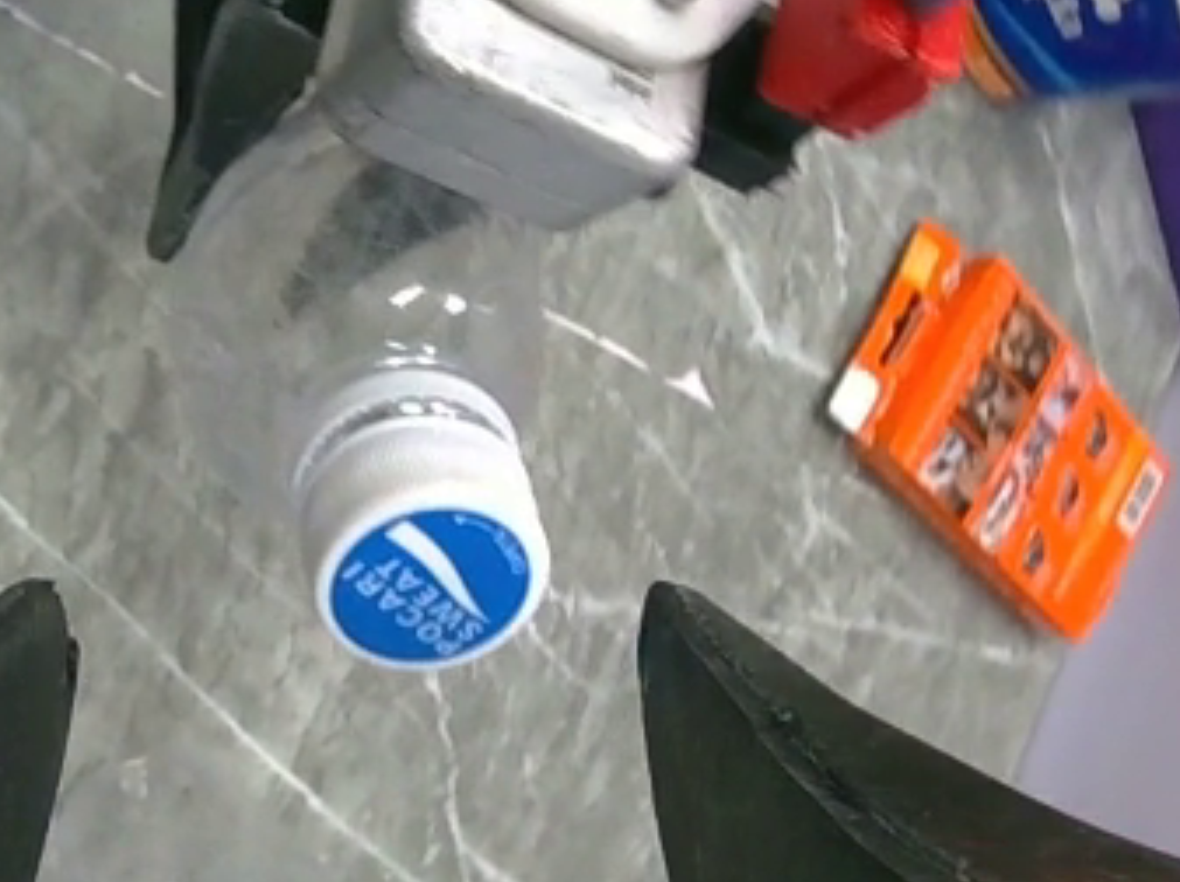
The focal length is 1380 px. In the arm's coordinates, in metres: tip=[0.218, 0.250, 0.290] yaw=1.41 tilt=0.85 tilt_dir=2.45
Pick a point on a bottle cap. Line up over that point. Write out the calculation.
Bottle cap: pixel (421, 526)
Where the gripper would land: (290, 585)
Error right in the picture ~ 0.013 m
Error up in the picture ~ 0.007 m
Picture right, in the arm's axes = (cos(yaw), sin(yaw)) = (cos(1.41), sin(1.41)) = (0.160, 0.987)
Picture up, in the arm's axes = (-sin(yaw), cos(yaw)) = (-0.987, 0.160)
Move = error right * picture right + error up * picture up = 0.013 * (0.160, 0.987) + 0.007 * (-0.987, 0.160) = (-0.005, 0.014) m
Goal = tip + move = (0.218, 0.250) + (-0.005, 0.014) = (0.213, 0.264) m
Distance to move = sqrt((-0.005)**2 + 0.014**2) = 0.015 m
Lined up before the move (within 0.02 m)? 0.015 < 0.02, so yes
